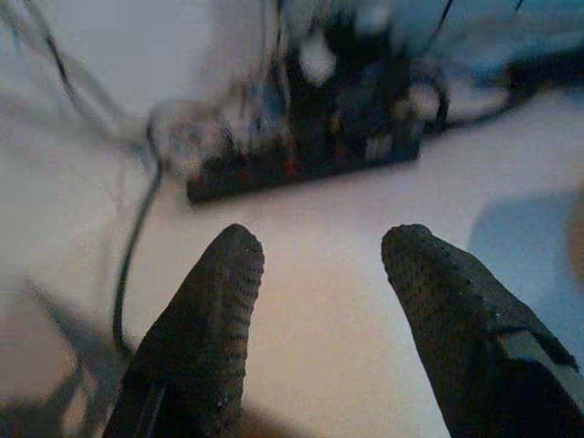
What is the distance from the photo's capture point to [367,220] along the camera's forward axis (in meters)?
0.314

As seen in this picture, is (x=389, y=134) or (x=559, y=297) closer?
(x=559, y=297)

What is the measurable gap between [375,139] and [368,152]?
1.5cm

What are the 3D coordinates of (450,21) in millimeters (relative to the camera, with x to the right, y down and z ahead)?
(214, -275, 506)

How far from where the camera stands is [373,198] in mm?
341

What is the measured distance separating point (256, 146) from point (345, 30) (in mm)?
228

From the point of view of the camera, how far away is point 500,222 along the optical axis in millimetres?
262

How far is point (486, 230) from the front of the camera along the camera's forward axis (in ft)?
0.848

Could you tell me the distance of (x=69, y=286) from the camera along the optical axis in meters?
0.348

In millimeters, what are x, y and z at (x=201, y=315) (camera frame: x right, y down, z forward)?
(-17, 17, 67)

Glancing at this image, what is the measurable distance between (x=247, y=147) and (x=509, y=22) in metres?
0.375

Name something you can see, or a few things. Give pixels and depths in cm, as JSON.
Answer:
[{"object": "black power strip", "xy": [302, 165], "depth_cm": 38.7}]

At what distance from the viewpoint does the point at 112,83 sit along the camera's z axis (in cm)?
42.1

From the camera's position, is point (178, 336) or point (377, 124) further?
point (377, 124)

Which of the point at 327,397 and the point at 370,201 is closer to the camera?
the point at 327,397

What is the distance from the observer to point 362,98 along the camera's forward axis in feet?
1.177

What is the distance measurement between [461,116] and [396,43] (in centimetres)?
16.2

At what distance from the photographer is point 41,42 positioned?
360 millimetres
